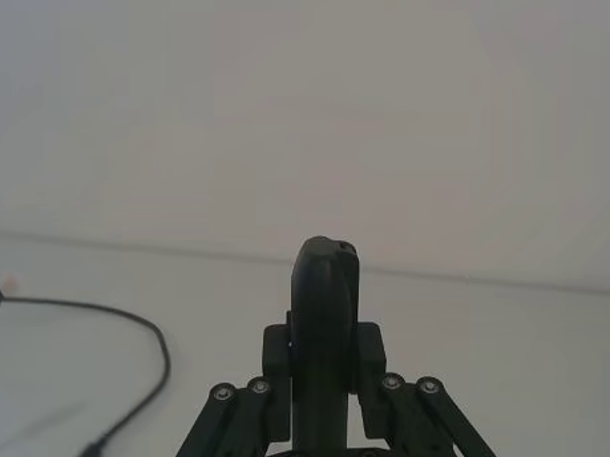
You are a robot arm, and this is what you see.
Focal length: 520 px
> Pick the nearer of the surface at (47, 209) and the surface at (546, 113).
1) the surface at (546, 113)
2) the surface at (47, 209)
1)
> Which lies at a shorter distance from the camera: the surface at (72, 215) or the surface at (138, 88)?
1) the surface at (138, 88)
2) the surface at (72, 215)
1)
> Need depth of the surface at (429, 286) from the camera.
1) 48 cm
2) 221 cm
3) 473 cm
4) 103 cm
1)
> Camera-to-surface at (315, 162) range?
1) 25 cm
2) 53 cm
2)
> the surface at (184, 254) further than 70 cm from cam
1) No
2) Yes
1)
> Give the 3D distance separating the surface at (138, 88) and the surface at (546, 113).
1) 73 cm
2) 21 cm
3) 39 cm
3)
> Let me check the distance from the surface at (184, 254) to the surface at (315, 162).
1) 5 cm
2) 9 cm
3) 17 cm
3)
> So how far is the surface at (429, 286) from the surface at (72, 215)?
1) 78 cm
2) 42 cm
2)
